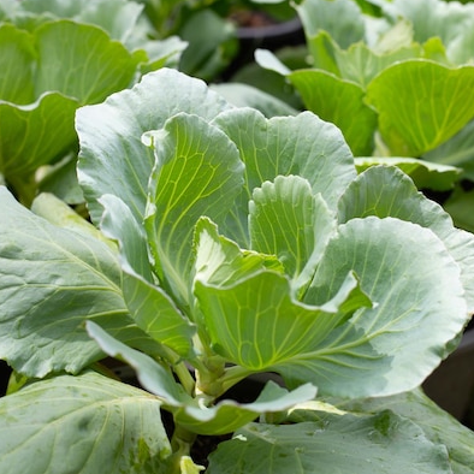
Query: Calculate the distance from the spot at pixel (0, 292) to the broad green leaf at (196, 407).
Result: ~18.4 cm
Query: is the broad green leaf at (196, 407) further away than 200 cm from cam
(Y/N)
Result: N
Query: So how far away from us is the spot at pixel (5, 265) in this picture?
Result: ~108.8 cm
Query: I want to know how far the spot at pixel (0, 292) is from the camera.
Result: ~108.6 cm
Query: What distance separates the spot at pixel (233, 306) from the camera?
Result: ~102.6 cm
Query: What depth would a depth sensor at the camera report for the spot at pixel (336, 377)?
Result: ~106.7 cm
